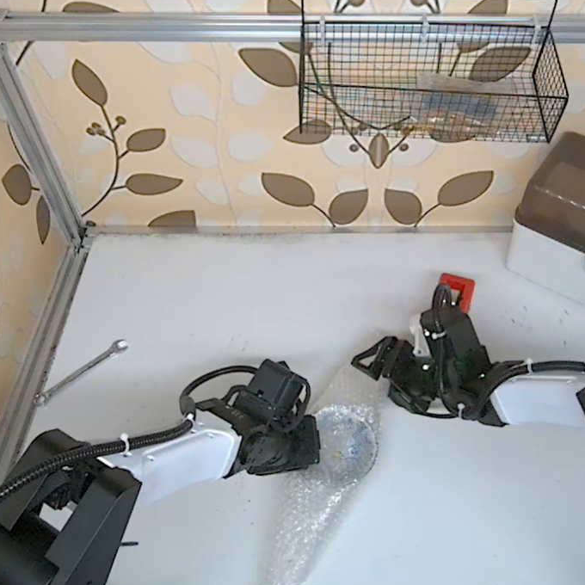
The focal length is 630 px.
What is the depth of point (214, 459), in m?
0.618
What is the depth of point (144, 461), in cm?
52.0
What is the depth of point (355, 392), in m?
0.932
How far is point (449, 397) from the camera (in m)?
0.793
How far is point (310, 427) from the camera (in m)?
0.829
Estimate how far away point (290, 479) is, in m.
0.840
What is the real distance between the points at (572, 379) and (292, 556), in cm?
41.2
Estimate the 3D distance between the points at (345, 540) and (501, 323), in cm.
45.4
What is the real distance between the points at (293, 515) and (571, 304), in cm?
61.1
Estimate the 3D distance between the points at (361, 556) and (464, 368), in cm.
28.9
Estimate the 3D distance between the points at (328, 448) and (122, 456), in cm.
41.9
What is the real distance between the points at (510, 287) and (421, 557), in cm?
50.5
